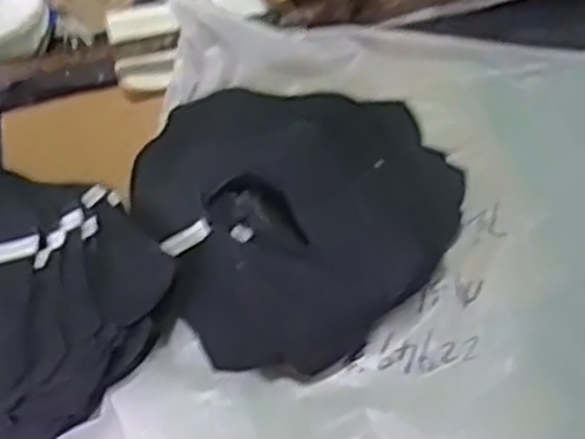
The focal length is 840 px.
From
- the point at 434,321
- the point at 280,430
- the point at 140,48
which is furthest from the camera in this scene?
the point at 140,48

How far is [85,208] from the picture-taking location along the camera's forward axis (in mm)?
676

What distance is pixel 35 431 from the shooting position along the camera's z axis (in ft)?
1.991

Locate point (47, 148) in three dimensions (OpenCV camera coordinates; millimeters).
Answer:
(-228, -66, 788)

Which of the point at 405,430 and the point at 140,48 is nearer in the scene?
the point at 405,430

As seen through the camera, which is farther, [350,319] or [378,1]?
[378,1]

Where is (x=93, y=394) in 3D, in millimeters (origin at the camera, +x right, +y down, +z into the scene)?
(-144, 127, 612)

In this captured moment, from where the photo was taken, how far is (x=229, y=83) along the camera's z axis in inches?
32.45

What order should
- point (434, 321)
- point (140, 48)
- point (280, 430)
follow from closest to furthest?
point (280, 430)
point (434, 321)
point (140, 48)

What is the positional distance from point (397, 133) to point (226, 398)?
0.305 meters

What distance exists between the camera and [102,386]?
61.2 cm

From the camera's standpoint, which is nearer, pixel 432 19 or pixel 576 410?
pixel 576 410

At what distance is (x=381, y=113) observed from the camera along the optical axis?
2.586 ft

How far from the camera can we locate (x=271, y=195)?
69.8cm

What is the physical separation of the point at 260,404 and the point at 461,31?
0.475 metres

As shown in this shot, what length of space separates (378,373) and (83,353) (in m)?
0.220

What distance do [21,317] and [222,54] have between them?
1.077 ft

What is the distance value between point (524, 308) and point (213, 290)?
0.247m

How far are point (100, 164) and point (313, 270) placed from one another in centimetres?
23.3

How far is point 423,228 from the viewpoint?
668 millimetres

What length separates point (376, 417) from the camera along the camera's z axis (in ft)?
1.999

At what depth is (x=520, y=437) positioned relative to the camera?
0.600 metres

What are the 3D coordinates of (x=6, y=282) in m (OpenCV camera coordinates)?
(-0.216, 0.048, 0.640)
